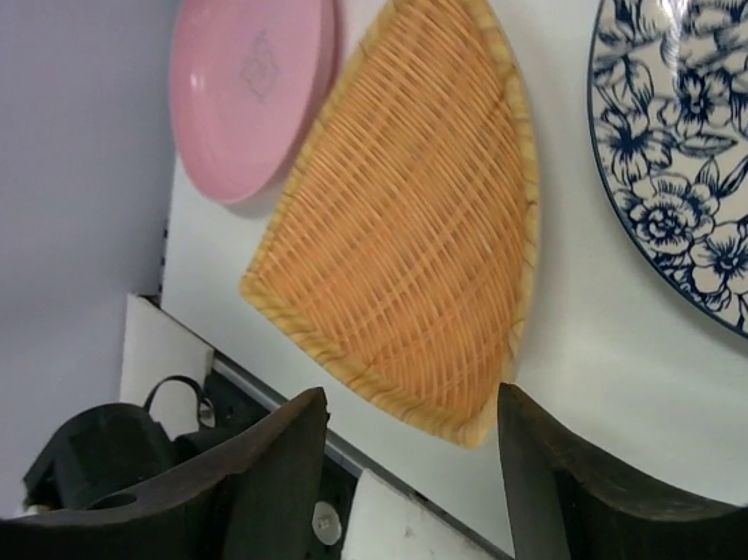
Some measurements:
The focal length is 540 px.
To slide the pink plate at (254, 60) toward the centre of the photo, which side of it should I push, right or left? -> left
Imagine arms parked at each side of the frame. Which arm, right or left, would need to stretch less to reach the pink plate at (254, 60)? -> left
